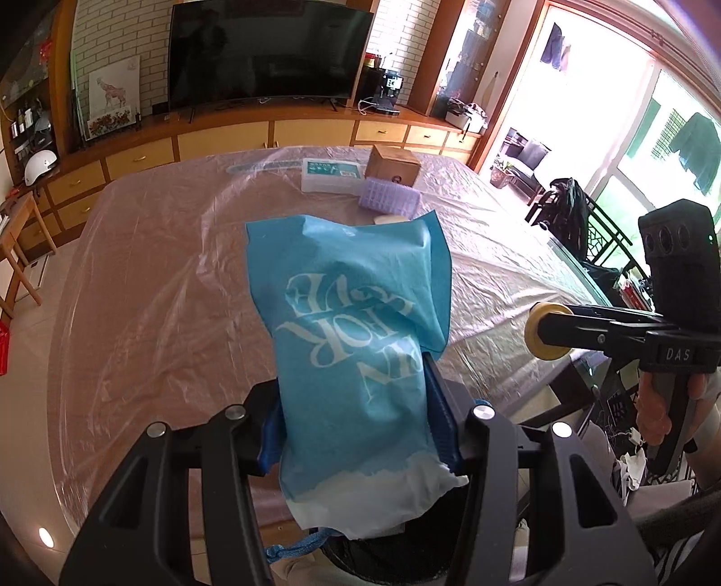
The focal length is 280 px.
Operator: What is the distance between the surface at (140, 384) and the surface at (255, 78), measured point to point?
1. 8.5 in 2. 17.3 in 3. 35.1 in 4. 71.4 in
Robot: 4
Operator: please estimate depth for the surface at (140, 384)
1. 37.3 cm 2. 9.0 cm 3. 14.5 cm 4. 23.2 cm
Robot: 3
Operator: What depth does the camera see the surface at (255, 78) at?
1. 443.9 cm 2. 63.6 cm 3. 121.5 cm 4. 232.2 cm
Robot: 3
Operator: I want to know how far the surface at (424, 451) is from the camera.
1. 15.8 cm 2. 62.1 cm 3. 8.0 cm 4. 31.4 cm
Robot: 3
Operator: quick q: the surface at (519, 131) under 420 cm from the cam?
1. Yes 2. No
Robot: 1
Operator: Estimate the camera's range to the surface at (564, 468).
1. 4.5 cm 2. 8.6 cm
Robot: 1
